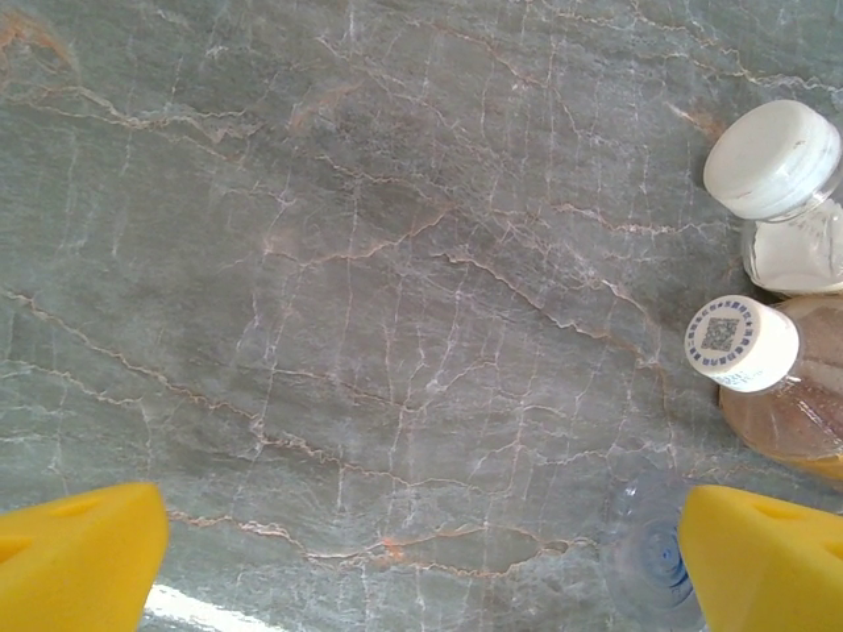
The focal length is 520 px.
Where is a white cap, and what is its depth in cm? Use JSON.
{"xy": [777, 154], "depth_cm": 17.7}
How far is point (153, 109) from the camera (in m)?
0.145
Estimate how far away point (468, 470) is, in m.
0.180
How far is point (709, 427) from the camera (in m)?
0.218
